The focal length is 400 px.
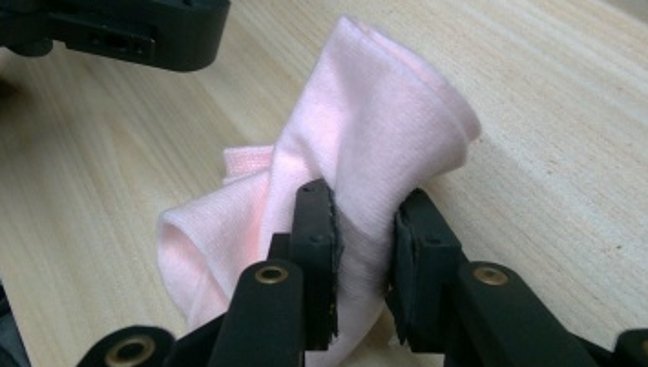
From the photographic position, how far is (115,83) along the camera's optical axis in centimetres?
16.9

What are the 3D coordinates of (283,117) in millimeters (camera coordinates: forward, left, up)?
(142, 14, 23)

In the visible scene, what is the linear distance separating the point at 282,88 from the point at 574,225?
10.3 cm

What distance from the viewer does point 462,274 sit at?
66 mm

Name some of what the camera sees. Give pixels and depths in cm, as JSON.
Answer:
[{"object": "cloth", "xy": [367, 115], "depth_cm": 7.8}]

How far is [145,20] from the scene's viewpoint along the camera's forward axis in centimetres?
9.7

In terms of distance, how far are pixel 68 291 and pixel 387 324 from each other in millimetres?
113

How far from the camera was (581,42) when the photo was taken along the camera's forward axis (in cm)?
12.3

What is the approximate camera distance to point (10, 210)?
0.159 m

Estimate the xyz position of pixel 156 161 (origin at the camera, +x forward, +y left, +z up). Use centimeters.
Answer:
(15.0, 6.3, 0.8)

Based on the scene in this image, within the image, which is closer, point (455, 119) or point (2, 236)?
point (455, 119)

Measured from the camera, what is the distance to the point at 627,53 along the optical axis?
0.119m

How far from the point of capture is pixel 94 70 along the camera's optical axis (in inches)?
6.86

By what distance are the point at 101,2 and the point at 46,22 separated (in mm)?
14

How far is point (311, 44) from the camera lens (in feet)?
0.491

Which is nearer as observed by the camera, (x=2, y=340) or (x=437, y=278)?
(x=437, y=278)

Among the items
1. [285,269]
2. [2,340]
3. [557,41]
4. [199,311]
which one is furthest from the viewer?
[2,340]

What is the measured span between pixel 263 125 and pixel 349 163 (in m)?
0.069
